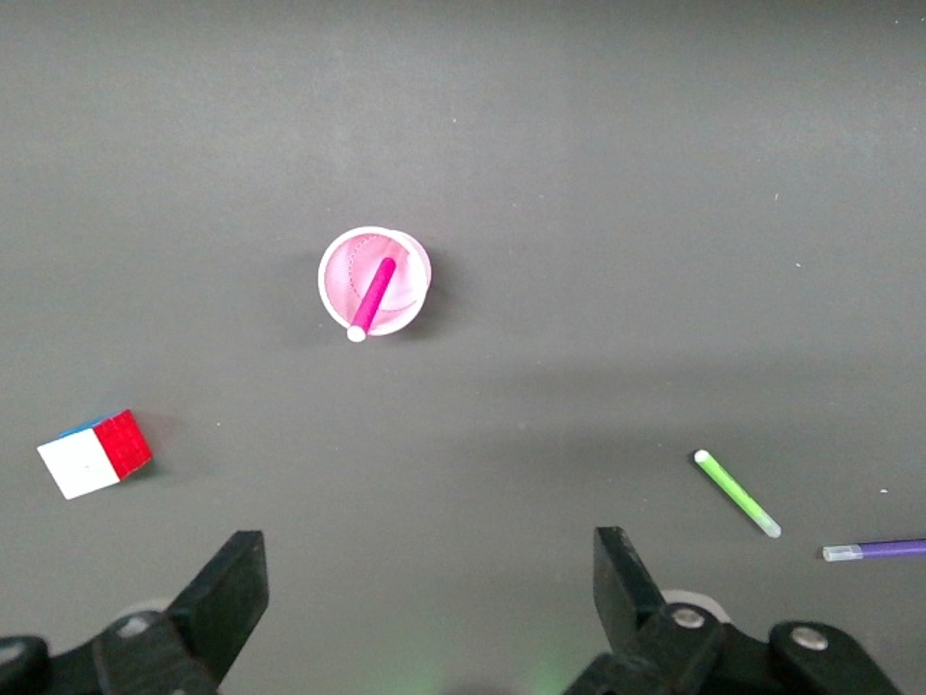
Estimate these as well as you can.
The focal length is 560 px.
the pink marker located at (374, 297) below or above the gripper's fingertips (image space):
Above.
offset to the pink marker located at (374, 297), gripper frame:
Left 3 in, up 3 in, forward 13 in.
